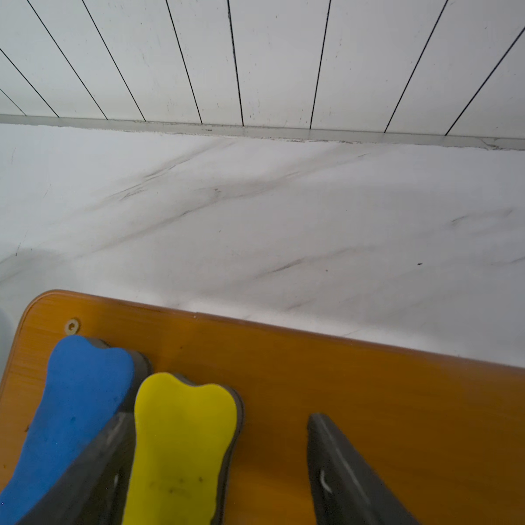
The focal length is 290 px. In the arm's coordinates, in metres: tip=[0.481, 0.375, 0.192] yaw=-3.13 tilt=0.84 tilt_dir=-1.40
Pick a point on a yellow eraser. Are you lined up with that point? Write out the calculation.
Yellow eraser: pixel (183, 455)
Where the gripper would land if lowered straight down: (224, 427)
Error right in the picture ≈ -0.015 m
Error up in the picture ≈ -0.009 m
Picture right, in the arm's axes = (cos(yaw), sin(yaw)) = (cos(-3.13), sin(-3.13)) = (-1.000, -0.012)
Picture up, in the arm's axes = (-sin(yaw), cos(yaw)) = (0.012, -1.000)
Move = error right · picture right + error up · picture up = -0.015 · (-1.000, -0.012) + (-0.009) · (0.012, -1.000) = (0.015, 0.009) m
New position = tip + move = (0.481, 0.375) + (0.015, 0.009) = (0.496, 0.384) m
Length of the move = √(0.015² + 0.009²) = 0.017 m
Lined up (within 0.02 m)? 0.017 < 0.02, so yes
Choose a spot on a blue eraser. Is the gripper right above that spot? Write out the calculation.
Blue eraser: pixel (74, 410)
Where the gripper would land if lowered straight down: (224, 427)
Error right in the picture ≈ -0.059 m
Error up in the picture ≈ 0.004 m
Picture right, in the arm's axes = (cos(yaw), sin(yaw)) = (cos(-3.13), sin(-3.13)) = (-1.000, -0.012)
Picture up, in the arm's axes = (-sin(yaw), cos(yaw)) = (0.012, -1.000)
Move = error right · picture right + error up · picture up = -0.059 · (-1.000, -0.012) + 0.004 · (0.012, -1.000) = (0.059, -0.003) m
New position = tip + move = (0.481, 0.375) + (0.059, -0.003) = (0.540, 0.372) m
Length of the move = √(0.059² + (-0.003)²) = 0.059 m
Lined up (within 0.02 m)? 0.059 ≥ 0.02, so no
